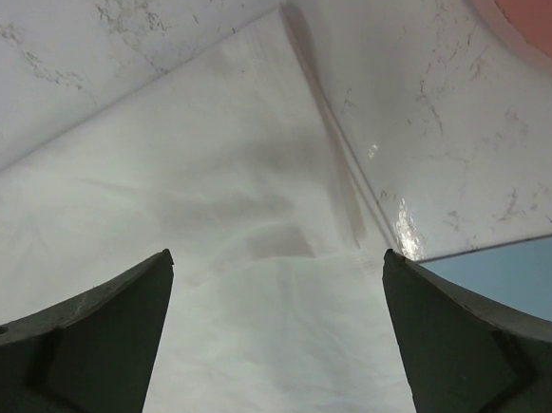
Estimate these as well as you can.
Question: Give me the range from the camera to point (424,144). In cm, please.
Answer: 19.6 centimeters.

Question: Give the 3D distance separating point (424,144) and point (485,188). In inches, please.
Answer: 1.6 inches.

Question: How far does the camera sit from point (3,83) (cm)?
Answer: 22.5 centimeters.

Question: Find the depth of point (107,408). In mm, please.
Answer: 95 millimeters.

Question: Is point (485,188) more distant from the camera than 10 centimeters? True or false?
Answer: True.

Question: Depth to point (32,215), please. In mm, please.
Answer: 248 millimeters.

